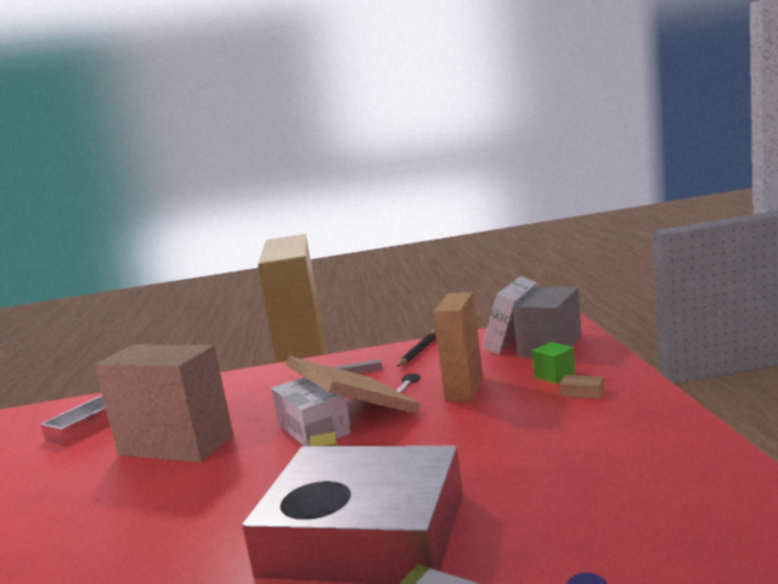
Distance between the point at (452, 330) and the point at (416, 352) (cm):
16.5
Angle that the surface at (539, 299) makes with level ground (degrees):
0
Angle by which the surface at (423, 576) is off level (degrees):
0
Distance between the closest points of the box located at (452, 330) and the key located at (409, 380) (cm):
4.3
